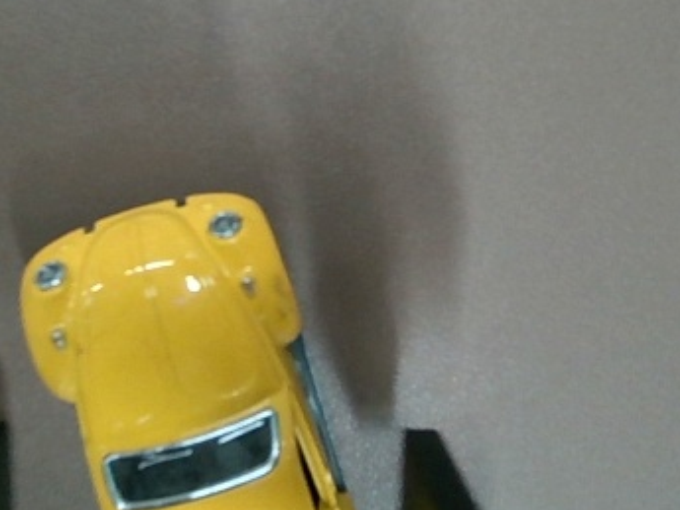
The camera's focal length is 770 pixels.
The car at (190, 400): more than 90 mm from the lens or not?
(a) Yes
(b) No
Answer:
(a) Yes
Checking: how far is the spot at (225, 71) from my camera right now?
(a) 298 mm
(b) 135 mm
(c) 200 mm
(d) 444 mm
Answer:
(b) 135 mm
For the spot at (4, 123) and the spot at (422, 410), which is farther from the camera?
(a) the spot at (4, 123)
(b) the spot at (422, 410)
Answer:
(b) the spot at (422, 410)
